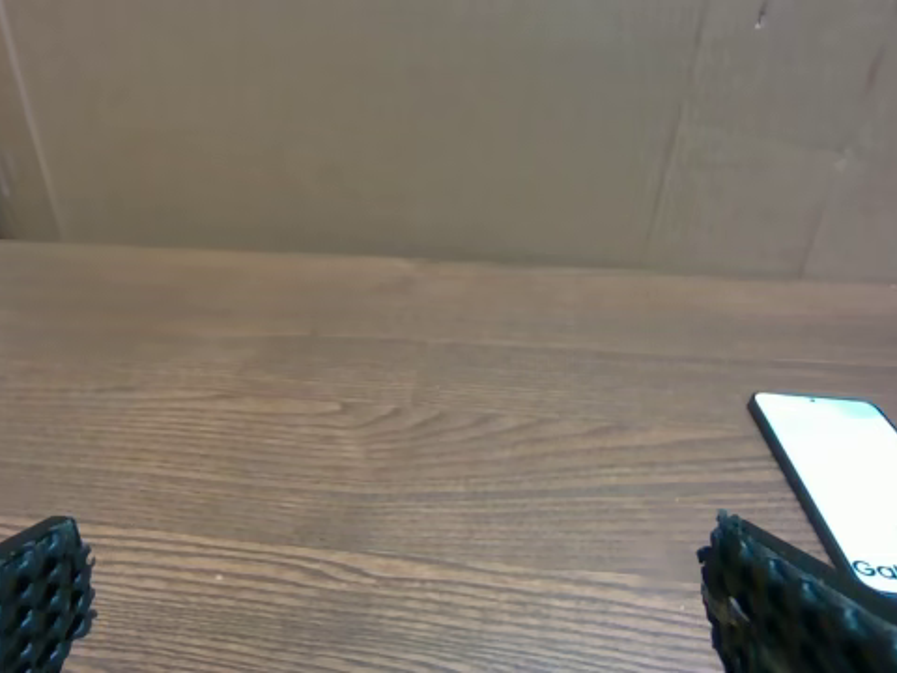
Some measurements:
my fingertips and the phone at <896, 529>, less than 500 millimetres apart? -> yes
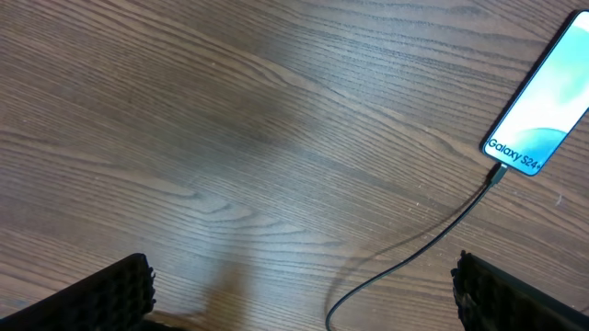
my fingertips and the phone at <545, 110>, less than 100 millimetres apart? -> no
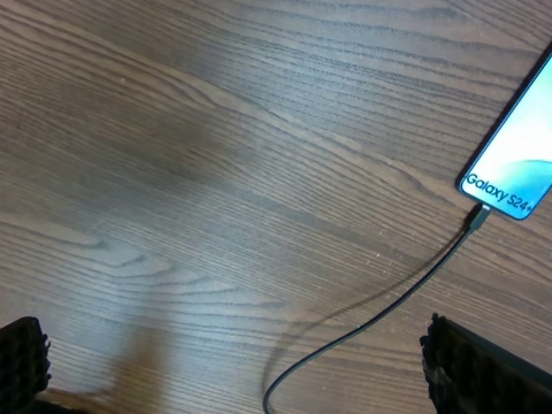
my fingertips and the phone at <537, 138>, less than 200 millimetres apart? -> no
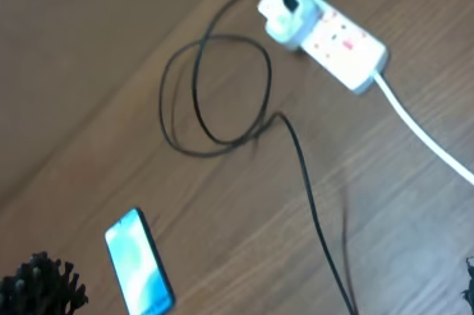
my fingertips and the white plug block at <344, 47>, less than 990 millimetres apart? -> yes
